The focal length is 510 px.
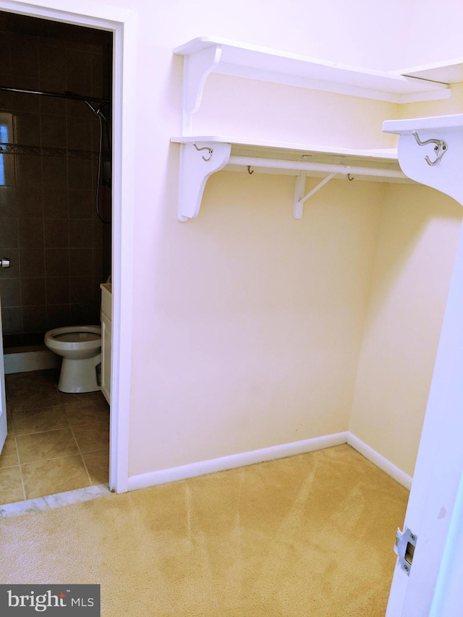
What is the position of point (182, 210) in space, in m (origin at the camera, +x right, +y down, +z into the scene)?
(-0.20, -0.40, 2.09)

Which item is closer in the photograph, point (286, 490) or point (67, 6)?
point (67, 6)

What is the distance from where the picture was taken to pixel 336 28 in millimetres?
2207

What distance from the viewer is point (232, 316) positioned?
237 cm

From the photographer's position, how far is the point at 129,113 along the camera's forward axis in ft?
6.30

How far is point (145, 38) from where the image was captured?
1.89 metres

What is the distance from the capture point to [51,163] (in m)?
3.63

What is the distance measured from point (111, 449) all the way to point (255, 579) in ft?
2.71

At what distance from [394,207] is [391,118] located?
1.40ft

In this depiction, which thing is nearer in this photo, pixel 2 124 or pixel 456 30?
pixel 456 30

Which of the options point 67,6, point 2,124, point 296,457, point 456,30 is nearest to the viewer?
point 67,6

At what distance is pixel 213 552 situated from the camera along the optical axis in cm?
199

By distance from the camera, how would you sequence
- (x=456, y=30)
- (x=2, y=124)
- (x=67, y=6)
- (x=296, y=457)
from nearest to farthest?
(x=67, y=6), (x=456, y=30), (x=296, y=457), (x=2, y=124)

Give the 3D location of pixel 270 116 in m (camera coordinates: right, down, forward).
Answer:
(0.17, -0.83, 2.20)

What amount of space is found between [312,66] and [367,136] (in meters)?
0.58

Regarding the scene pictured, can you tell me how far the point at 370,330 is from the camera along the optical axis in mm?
2729

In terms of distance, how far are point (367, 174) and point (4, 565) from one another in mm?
2063

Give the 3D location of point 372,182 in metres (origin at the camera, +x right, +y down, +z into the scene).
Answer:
(0.70, -0.63, 2.55)

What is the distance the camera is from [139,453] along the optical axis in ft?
7.60

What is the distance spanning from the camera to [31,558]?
6.15 feet

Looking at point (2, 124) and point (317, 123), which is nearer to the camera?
point (317, 123)

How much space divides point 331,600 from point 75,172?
3.16 metres

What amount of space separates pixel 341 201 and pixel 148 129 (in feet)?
3.35
